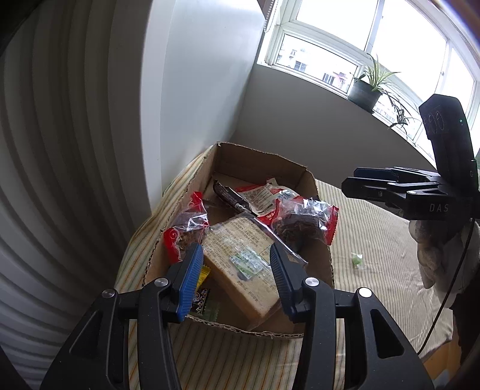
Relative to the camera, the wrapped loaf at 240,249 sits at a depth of 0.19 m.
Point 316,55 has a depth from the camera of 1.00 m.
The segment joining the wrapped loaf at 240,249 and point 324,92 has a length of 0.71 m.
